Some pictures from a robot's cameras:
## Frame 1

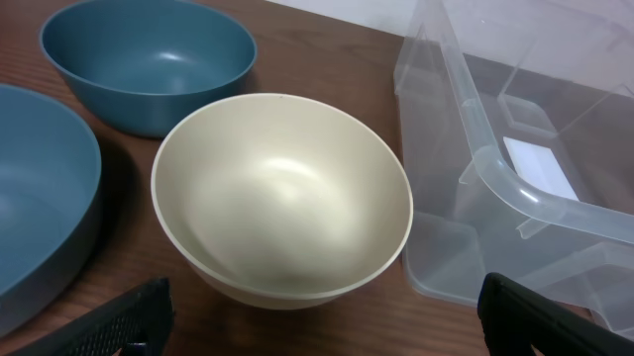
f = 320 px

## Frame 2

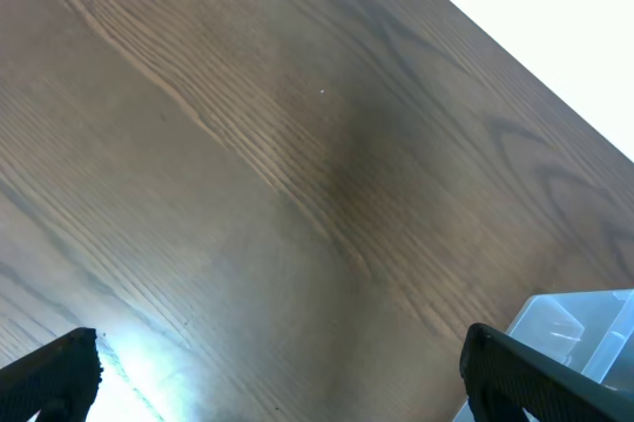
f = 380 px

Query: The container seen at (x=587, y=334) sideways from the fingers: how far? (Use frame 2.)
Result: 292 millimetres to the right
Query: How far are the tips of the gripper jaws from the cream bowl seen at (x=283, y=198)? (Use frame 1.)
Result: about 183 millimetres
